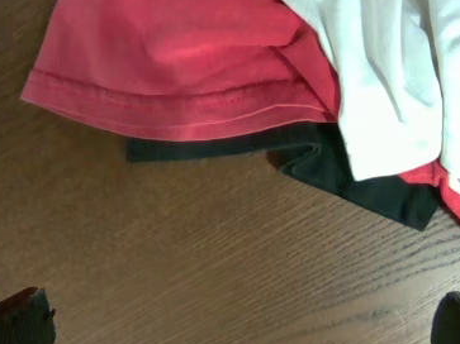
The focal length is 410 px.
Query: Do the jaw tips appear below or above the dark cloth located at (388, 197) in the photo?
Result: below
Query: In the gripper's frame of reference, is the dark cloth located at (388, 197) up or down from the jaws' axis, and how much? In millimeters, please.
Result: down by 28 millimeters
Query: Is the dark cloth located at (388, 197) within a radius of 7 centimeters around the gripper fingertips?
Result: no
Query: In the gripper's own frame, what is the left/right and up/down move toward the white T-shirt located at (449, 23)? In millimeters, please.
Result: right by 86 millimeters, up by 53 millimeters
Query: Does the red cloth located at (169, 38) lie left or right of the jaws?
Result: left
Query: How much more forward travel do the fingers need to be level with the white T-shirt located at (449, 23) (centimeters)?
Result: 10.9 centimeters
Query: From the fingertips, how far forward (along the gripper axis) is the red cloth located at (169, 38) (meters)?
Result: 0.125 meters
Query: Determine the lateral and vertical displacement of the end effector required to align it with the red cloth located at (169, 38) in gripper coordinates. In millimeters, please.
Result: left by 35 millimeters, up by 44 millimeters
